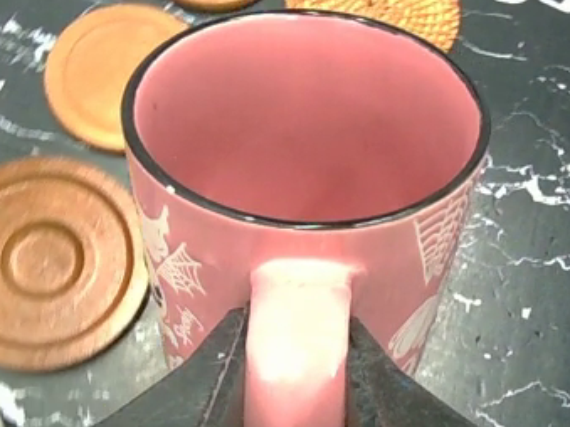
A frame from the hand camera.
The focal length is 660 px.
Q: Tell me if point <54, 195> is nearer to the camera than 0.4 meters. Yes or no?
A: Yes.
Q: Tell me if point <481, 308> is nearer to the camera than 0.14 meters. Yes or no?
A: No.
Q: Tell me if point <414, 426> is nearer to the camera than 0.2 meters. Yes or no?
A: Yes.
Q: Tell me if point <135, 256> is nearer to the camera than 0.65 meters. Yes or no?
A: Yes.
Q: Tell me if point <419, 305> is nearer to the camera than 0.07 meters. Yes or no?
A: No.
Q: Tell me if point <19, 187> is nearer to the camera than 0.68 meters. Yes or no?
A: Yes.
